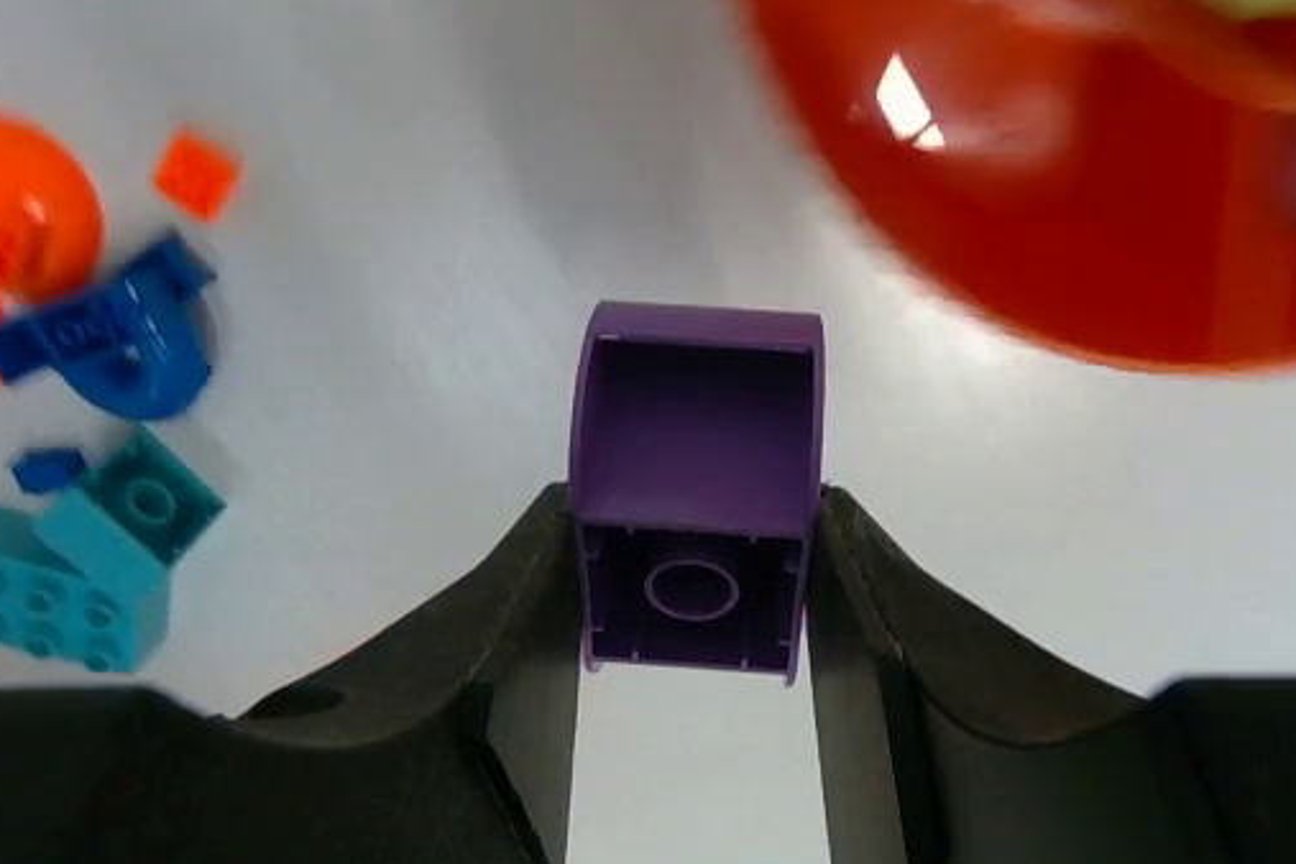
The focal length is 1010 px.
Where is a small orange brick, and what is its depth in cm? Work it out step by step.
Pixel: (195, 177)
Endpoints: (164, 158), (230, 191)
Apparent span = √((230 − 164)² + (191 − 158)²) = 74 px
Real span ≈ 1.7 cm
Distance from the camera = focal length × real span ÷ apparent span = 1010 × 1.7 ÷ 74 = 23.2 cm
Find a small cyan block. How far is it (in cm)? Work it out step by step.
Pixel: (126, 522)
Endpoints: (83, 476), (178, 561)
Apparent span = √((178 − 83)² + (561 − 476)²) = 127 px
Real span ≈ 3.2 cm
Distance from the camera = focal length × real span ÷ apparent span = 1010 × 3.2 ÷ 127 = 25.4 cm
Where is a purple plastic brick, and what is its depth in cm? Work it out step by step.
Pixel: (694, 461)
Endpoints: (571, 484), (819, 496)
Apparent span = √((819 − 571)² + (496 − 484)²) = 248 px
Real span ≈ 3.2 cm
Distance from the camera = focal length × real span ÷ apparent span = 1010 × 3.2 ÷ 248 = 13.0 cm
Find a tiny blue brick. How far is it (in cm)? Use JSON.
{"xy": [42, 471], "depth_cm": 26.8}
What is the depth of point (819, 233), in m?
0.239
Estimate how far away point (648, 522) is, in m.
0.130
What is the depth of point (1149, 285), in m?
0.151
